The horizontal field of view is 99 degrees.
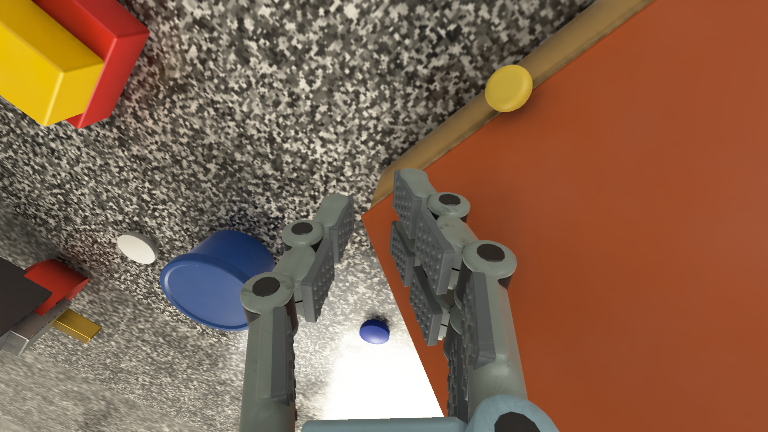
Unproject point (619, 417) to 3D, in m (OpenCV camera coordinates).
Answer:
(0.094, 0.080, 0.132)

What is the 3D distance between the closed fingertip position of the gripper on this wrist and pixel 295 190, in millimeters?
156

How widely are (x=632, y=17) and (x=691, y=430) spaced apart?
16.0 centimetres

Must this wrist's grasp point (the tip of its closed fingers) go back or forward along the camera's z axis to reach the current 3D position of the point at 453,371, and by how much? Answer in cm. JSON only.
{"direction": "back", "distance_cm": 5.0}

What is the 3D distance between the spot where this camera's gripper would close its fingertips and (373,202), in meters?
0.07

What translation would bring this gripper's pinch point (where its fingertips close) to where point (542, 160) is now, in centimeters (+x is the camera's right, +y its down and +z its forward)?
(7.8, -2.8, 0.7)

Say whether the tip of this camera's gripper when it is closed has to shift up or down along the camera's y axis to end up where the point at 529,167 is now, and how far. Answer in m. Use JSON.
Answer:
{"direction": "up", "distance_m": 0.025}

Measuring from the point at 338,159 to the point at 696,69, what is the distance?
0.20 metres

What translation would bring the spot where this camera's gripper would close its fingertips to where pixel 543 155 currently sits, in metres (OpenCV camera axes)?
(0.078, -0.030, 0.007)

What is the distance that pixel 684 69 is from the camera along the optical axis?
0.411ft

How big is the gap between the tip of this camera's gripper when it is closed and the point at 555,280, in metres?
0.09

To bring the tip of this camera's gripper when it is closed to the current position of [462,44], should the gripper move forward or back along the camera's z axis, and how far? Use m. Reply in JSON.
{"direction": "forward", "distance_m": 0.056}

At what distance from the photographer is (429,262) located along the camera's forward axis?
10.6 centimetres

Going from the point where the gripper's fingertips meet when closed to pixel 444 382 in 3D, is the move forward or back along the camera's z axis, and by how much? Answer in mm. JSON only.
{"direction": "forward", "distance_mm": 31}

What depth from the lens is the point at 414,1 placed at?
0.632 ft

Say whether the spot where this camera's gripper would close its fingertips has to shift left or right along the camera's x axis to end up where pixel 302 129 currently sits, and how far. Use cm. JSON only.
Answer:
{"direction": "left", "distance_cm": 5.6}

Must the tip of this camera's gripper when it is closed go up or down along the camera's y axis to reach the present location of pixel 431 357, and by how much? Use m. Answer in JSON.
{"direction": "down", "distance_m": 0.075}

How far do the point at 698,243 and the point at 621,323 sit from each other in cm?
4.0

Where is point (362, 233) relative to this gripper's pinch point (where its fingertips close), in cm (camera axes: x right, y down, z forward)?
(-1.5, 1.3, 15.4)

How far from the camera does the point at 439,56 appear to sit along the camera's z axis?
0.21 meters
